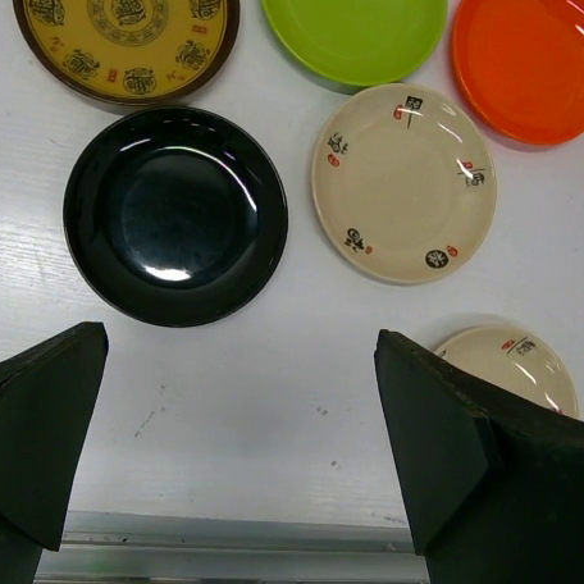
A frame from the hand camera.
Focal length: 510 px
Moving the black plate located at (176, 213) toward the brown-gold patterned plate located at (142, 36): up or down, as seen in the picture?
Up
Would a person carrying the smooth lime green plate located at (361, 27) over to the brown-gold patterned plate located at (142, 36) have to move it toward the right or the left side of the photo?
Left
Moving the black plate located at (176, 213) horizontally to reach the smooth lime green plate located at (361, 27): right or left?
Right
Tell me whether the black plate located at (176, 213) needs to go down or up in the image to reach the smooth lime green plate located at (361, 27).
Up
